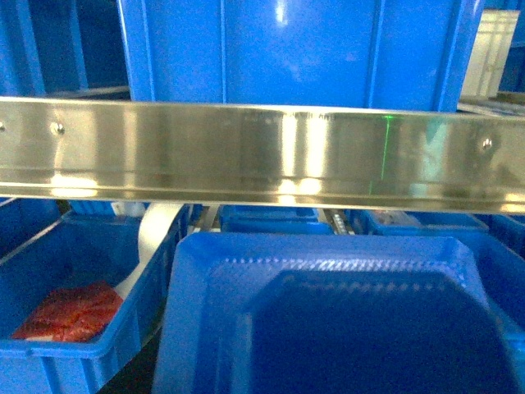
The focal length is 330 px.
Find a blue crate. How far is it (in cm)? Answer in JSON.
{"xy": [332, 286], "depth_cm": 7.3}
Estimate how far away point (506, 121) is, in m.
0.301
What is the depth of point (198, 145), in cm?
29.7
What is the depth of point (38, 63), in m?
0.344
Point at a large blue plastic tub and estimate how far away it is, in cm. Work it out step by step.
Pixel: (310, 52)
Edge pixels: (126, 55), (469, 55)
Size in the image = 469 - 126 = 343 px
Real size ≈ 30.4 cm
Distance from the camera = focal length × real size / size in the image = 330 × 30.4 / 343 = 29.2 cm
